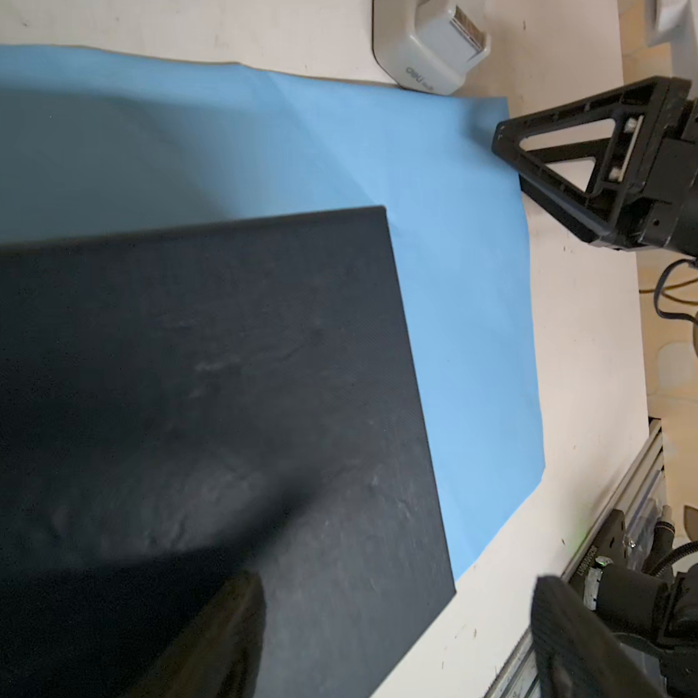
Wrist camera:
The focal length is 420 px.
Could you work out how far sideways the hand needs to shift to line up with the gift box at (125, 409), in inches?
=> From here, 2.0 inches left.
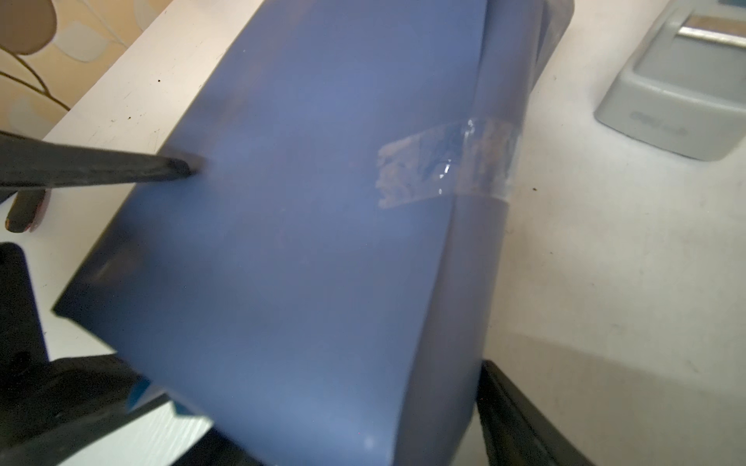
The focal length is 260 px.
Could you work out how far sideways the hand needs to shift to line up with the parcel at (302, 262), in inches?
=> From here, 0.8 inches left.
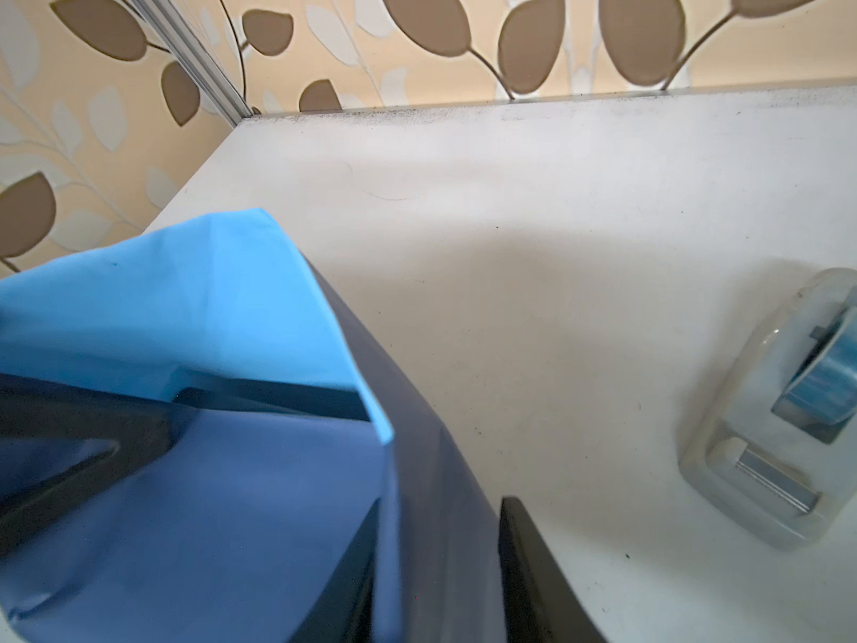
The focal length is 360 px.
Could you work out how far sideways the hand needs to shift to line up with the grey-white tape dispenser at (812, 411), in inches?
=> From here, 6.3 inches right.
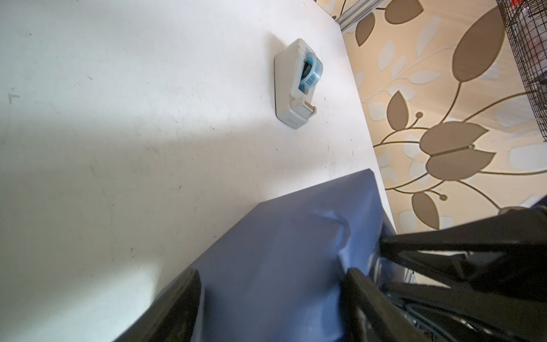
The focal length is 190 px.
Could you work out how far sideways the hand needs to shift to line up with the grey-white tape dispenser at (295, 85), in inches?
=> From here, 1.3 inches right.
